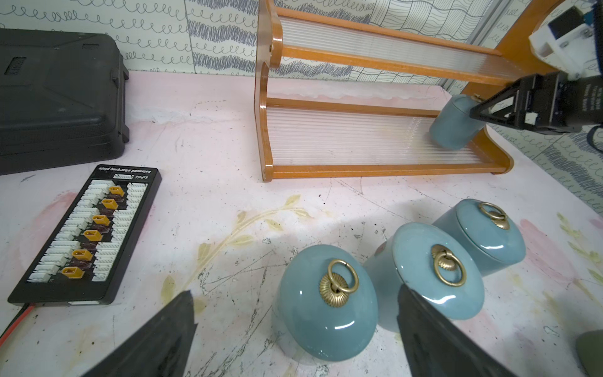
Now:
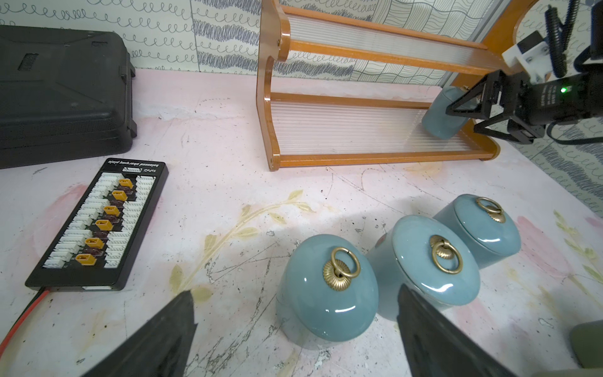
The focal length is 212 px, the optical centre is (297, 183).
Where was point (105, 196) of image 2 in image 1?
[94, 205]
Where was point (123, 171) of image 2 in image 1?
[114, 178]
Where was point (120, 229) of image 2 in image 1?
[109, 239]
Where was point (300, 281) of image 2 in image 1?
[295, 294]
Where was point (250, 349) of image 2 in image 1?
[244, 364]
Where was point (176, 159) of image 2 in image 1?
[170, 164]
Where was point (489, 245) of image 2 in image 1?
[493, 252]
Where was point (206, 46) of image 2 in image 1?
[201, 48]
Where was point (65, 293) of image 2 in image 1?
[51, 308]
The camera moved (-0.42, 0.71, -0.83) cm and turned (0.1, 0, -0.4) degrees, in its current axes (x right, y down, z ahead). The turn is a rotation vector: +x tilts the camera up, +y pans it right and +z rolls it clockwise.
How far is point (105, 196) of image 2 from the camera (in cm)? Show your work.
Same point in image 1: (94, 205)
Lens distortion: small
Corrected for the turn = (94, 205) rotated by (-0.1, 0, 0.4) degrees = (94, 204)
Parallax in x = 94 - 105 = -11 px
Pixels from centre = 94 - 297 = -203 px
Depth = (focal length * move right - pixels from centre * move ahead) / parallax = (212 * (-0.42) - (-203) * (-0.83)) / (-11) = (-89.04 - 168.49) / (-11) = -257.53 / (-11) = 23.4 cm
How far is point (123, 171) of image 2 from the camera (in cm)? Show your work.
Same point in image 1: (114, 178)
Lens distortion: small
Corrected for the turn = (114, 178) rotated by (-0.1, 0, 0.4) degrees = (114, 177)
Parallax in x = 114 - 123 = -9 px, too small to triangulate
Depth ≈ 25.6 cm
